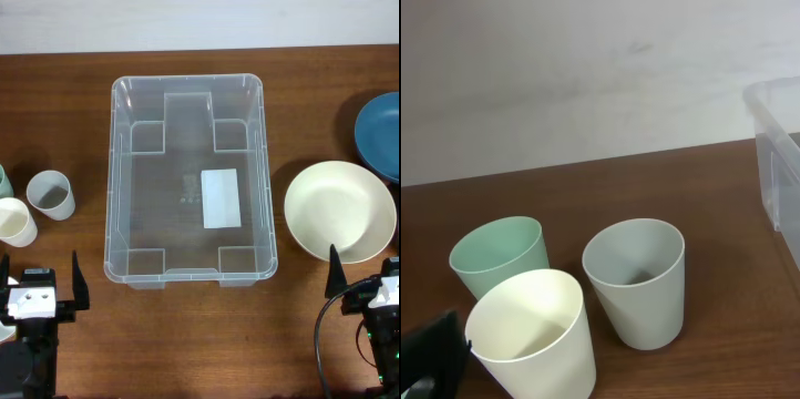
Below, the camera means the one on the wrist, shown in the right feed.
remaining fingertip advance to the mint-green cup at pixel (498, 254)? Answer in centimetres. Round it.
22 centimetres
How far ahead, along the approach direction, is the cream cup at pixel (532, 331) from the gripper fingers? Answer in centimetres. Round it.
13 centimetres
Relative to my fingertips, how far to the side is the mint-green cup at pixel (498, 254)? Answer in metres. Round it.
left: 0.14 metres
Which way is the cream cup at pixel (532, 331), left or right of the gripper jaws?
left
